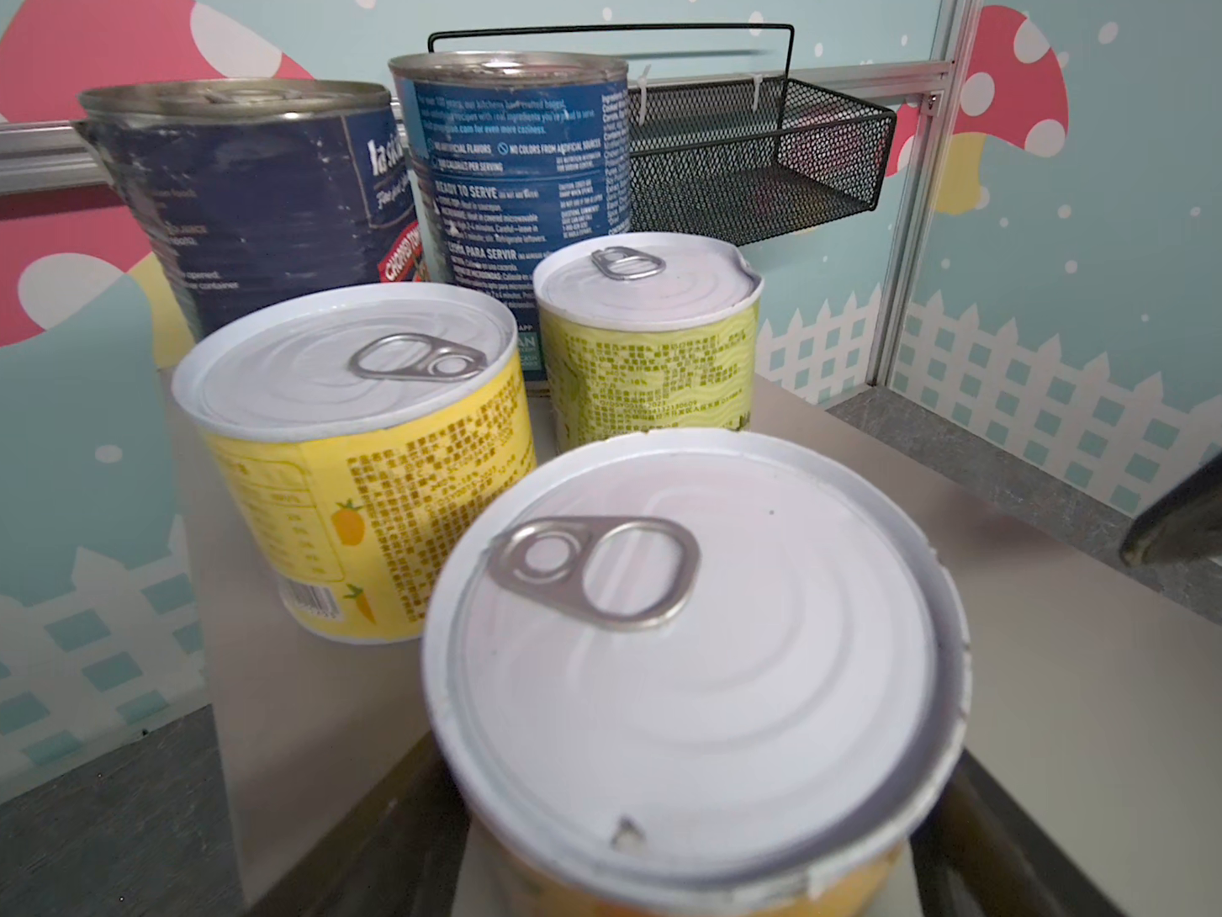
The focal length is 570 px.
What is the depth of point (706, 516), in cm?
8.9
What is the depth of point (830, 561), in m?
0.081
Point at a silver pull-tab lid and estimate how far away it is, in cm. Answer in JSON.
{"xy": [547, 582], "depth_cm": 7.9}
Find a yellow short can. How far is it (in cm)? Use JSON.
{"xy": [357, 403], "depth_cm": 12.3}
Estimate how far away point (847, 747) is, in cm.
6.2
